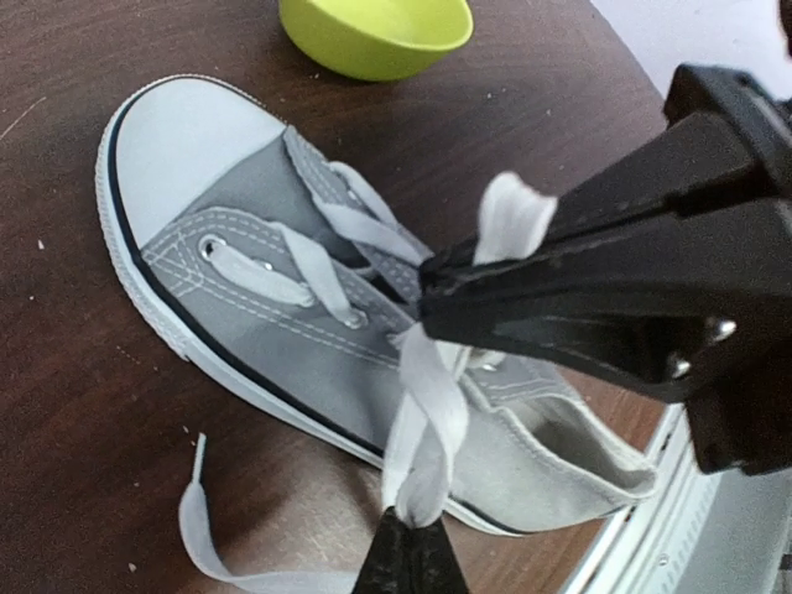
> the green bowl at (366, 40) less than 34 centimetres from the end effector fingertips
Yes.
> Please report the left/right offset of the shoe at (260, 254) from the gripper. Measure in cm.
Left: 4.4 centimetres.
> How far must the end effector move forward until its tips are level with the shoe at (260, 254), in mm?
49 millimetres.
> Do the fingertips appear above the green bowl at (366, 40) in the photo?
No.
